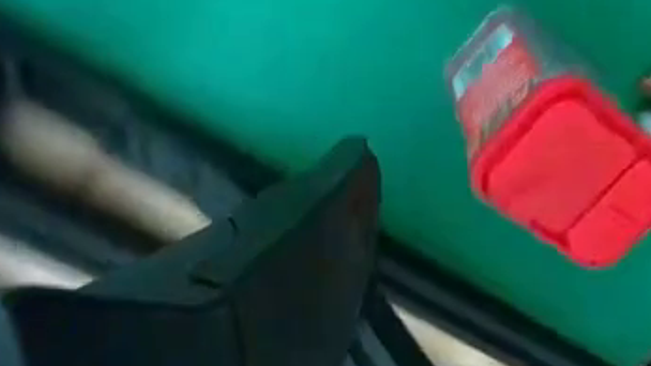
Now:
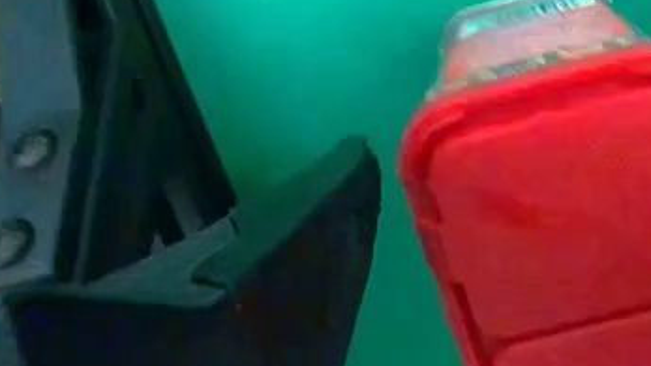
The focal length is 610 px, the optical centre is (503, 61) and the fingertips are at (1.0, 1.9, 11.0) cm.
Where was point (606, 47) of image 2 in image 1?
[529, 89]
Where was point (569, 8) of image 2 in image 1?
[501, 49]
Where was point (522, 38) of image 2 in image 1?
[489, 87]
